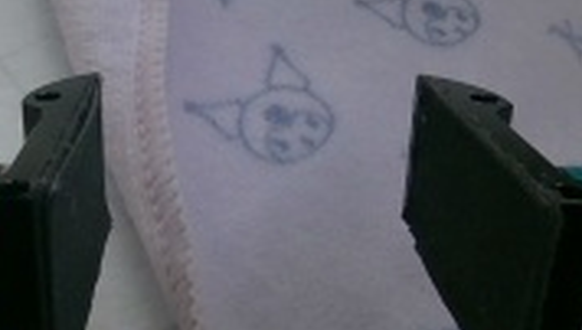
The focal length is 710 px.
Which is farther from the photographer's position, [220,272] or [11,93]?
[11,93]

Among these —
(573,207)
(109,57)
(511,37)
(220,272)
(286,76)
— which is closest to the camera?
(573,207)

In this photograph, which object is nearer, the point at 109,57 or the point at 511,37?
the point at 109,57

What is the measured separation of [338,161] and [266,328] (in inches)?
1.87

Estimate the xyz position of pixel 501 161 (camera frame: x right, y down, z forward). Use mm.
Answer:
(23, -1, 82)

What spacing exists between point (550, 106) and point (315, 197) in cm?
7.0

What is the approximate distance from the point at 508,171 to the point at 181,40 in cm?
8.7

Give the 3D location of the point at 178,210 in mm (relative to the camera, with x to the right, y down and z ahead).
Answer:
(-17, 7, 104)

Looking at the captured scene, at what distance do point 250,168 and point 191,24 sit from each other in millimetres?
42

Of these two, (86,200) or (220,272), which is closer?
(86,200)

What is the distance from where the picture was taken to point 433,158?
97 mm

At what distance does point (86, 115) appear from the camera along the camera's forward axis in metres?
0.084

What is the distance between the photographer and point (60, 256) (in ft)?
0.236

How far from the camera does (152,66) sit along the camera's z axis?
127 millimetres

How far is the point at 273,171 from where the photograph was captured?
139 millimetres

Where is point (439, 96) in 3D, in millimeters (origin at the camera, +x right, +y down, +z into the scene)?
(19, -9, 95)

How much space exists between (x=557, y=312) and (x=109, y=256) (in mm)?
62

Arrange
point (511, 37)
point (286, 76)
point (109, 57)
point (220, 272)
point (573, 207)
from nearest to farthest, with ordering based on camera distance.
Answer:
point (573, 207) → point (220, 272) → point (109, 57) → point (286, 76) → point (511, 37)

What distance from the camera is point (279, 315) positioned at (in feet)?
0.345

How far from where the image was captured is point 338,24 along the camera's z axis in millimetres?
167

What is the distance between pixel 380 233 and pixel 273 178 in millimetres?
22

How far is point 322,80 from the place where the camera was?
0.514 feet

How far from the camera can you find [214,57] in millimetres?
150
